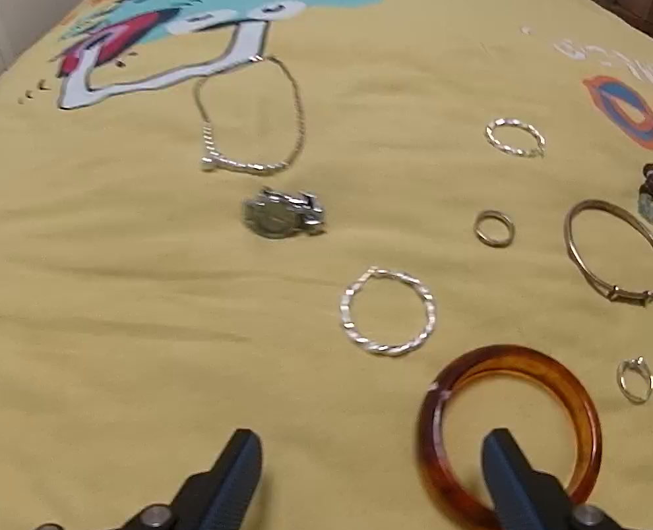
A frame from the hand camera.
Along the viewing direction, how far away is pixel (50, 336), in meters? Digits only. 0.169
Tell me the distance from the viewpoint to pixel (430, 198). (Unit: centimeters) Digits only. 20.0
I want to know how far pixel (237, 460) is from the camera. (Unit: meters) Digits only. 0.097
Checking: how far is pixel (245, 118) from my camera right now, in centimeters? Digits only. 25.4
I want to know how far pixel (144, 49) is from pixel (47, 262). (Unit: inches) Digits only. 11.7
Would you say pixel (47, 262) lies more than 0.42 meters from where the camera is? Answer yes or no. no
